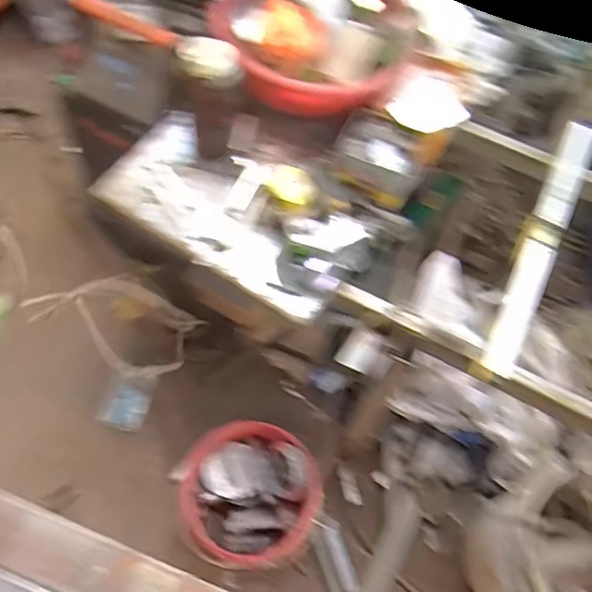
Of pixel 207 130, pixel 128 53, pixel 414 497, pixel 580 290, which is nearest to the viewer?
pixel 207 130

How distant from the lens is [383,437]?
1.34 meters

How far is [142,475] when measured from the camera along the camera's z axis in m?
1.32

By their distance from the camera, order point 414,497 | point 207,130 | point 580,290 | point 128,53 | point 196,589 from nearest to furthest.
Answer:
1. point 196,589
2. point 207,130
3. point 128,53
4. point 414,497
5. point 580,290

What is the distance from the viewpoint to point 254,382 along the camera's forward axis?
146.1cm

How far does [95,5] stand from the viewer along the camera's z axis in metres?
1.04

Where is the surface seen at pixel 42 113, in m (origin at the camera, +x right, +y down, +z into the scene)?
(-0.713, -0.512, 1.599)

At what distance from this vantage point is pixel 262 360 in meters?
1.45

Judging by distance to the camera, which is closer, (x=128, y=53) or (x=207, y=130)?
(x=207, y=130)

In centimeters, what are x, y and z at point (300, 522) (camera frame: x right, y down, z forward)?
(0.8, 43.1, 112.0)

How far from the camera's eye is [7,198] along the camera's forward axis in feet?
5.38

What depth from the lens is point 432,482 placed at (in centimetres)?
132.9

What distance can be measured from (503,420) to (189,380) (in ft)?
2.40

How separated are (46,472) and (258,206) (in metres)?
0.79

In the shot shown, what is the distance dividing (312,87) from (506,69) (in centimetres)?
50.4

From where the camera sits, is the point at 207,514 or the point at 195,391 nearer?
the point at 207,514

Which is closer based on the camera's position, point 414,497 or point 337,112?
point 337,112

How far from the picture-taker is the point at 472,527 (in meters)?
1.31

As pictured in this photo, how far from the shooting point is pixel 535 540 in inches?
40.26

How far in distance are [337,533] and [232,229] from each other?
0.73 meters

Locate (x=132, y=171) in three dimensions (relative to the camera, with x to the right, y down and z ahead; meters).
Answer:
(-0.281, -0.213, 0.984)

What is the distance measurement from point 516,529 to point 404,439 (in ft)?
1.06

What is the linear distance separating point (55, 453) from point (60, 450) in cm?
1.3
